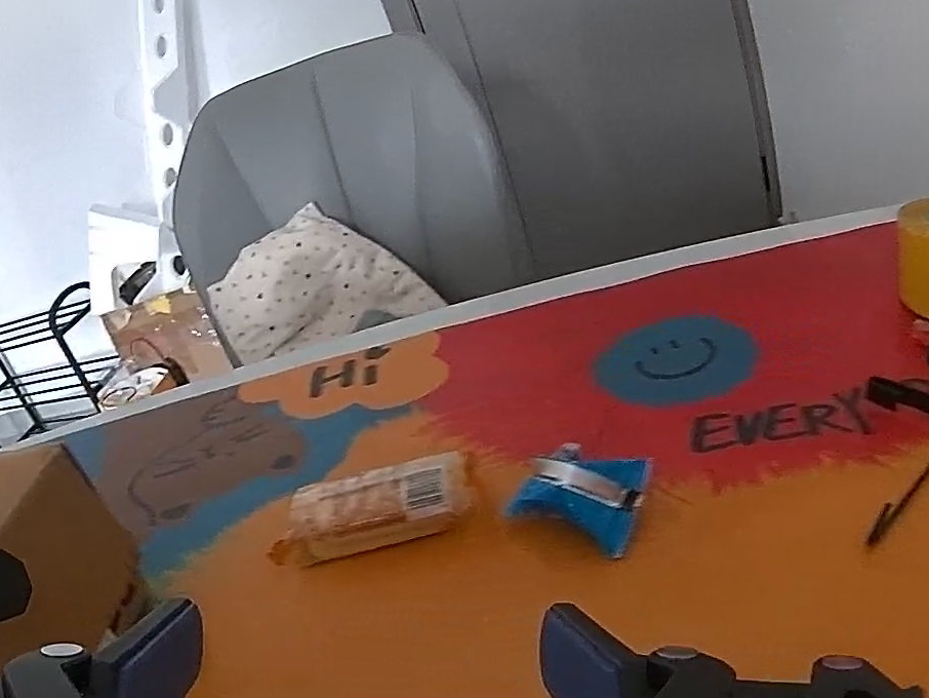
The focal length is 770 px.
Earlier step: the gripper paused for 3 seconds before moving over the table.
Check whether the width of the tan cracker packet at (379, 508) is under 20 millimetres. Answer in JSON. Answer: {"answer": false}
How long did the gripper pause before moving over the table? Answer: The gripper paused for 3 seconds.
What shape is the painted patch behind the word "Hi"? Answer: A rounded cloud shape
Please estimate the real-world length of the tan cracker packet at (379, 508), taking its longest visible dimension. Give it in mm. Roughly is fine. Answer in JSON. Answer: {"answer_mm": 90}
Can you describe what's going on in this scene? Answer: A brightly painted table in orange, red and blue holds a couple of wrapped packets, with a cardboard box at the left and the gripper's dark fingers at the bottom edge. Behind the table is a grey chair with a spotted cushion, in front of a grey door-like panel and pale walls.
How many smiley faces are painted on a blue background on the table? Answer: There is one smiley face on a blue background.
